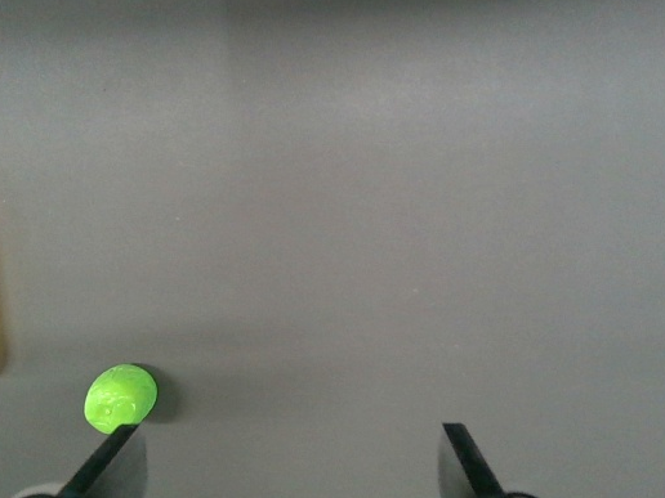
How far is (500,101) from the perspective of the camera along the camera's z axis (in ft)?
1.86

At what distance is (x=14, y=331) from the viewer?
0.60 m

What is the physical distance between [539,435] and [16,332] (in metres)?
0.67

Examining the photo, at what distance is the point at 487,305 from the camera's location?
0.60 m

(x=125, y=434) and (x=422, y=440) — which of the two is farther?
(x=422, y=440)

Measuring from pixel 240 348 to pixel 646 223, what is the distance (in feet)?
1.64

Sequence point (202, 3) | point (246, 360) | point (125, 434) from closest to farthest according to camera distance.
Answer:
point (125, 434), point (202, 3), point (246, 360)

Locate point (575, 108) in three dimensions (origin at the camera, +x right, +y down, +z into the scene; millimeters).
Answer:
(271, -157, 568)

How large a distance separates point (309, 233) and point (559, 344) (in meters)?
0.33

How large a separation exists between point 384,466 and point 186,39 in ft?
1.85

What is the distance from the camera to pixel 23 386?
23.92 inches

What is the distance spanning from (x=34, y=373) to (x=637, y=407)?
29.72 inches

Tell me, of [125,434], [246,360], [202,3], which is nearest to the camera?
[125,434]

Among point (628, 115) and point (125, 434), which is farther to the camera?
point (628, 115)

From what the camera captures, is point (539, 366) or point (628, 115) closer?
point (628, 115)

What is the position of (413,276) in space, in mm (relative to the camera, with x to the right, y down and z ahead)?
(95, 32, 593)

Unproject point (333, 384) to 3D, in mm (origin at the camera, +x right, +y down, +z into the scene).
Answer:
(0, 167, 612)

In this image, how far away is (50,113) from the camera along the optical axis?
56.0cm

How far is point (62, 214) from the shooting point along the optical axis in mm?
577

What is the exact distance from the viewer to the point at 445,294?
23.49 inches

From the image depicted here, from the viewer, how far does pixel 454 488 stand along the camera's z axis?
129mm

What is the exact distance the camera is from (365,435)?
2.041 feet

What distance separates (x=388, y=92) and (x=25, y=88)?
0.41 m
